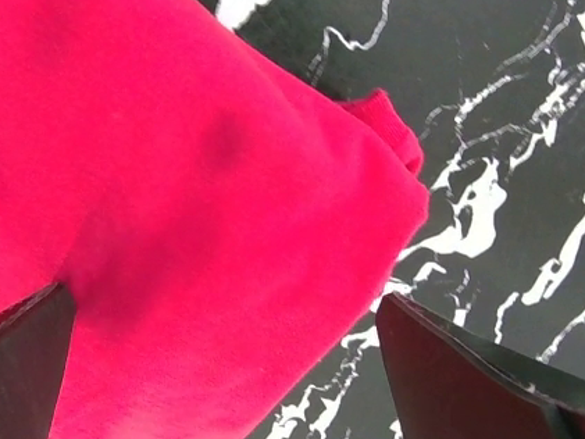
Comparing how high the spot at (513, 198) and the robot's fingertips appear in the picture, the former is higher.
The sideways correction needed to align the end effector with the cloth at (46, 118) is 1.6 inches left.
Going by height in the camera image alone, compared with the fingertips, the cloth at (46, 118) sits higher.
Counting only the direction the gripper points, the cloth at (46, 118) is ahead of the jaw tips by 0.9 inches.
